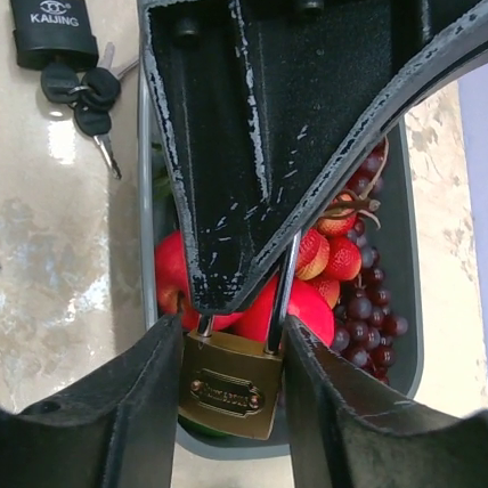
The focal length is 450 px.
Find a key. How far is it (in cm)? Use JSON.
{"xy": [58, 80], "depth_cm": 31.9}
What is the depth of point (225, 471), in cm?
36.8
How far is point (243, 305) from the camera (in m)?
0.128
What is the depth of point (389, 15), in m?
0.096
